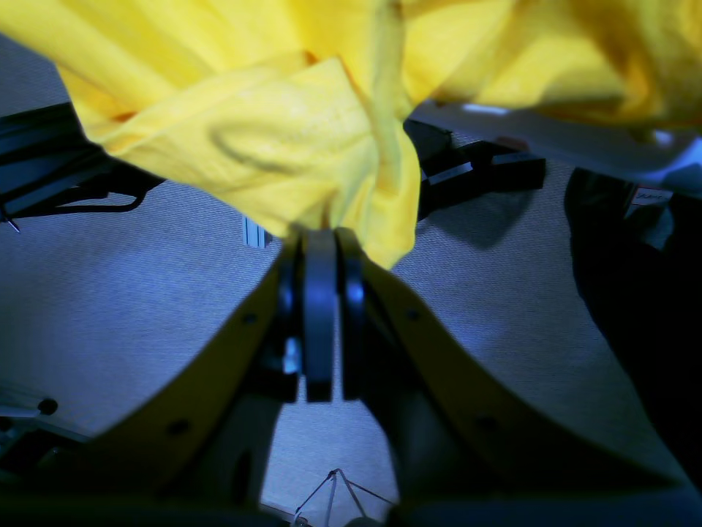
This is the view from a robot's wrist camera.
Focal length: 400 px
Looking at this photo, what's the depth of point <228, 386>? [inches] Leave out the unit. 2.5
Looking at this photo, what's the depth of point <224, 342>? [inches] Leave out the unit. 2.9
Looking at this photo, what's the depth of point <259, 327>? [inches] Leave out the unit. 3.0
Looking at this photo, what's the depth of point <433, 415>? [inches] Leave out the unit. 2.4
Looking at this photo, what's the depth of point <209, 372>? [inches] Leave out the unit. 2.6
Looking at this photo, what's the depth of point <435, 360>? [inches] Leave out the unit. 2.7
